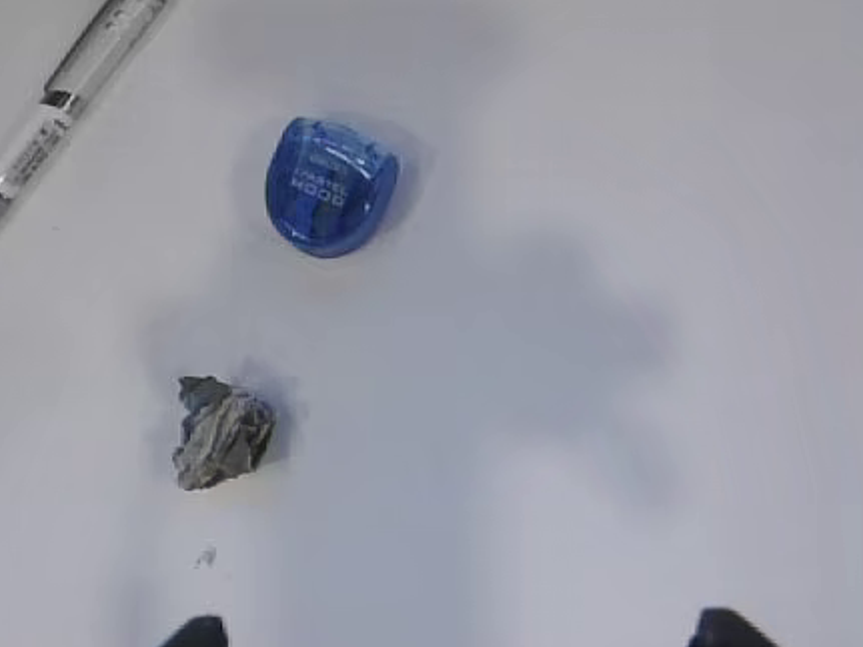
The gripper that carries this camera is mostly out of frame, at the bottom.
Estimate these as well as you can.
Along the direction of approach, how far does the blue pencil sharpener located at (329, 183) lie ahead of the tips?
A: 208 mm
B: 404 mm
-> A: 208 mm
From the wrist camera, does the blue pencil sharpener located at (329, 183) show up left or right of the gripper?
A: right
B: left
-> B: left
